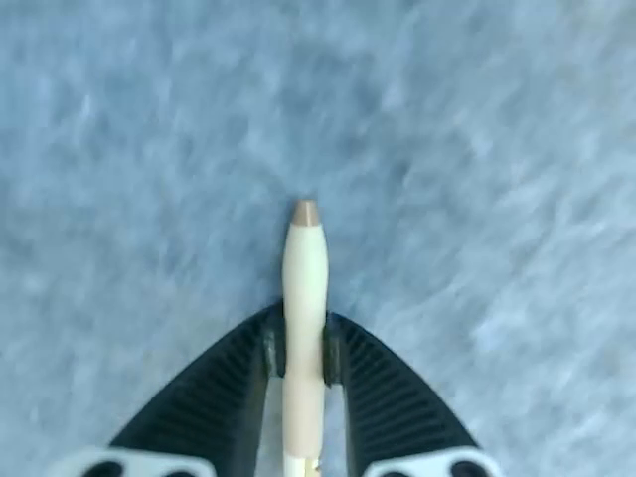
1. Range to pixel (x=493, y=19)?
It's about 10.5 cm away.
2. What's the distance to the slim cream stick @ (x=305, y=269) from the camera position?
About 11.6 cm from the camera.
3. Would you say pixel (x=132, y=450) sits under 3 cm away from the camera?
Nope.
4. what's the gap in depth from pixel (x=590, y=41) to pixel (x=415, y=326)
Around 2.6 cm, I think.
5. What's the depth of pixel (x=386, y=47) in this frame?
I'd estimate 10.7 cm.
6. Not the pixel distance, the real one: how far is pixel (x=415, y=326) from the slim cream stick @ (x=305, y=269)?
My estimate is 4.0 cm.
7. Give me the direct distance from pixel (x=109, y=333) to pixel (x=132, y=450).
approx 6.4 cm
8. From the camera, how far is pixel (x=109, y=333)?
Roughly 13.3 cm.
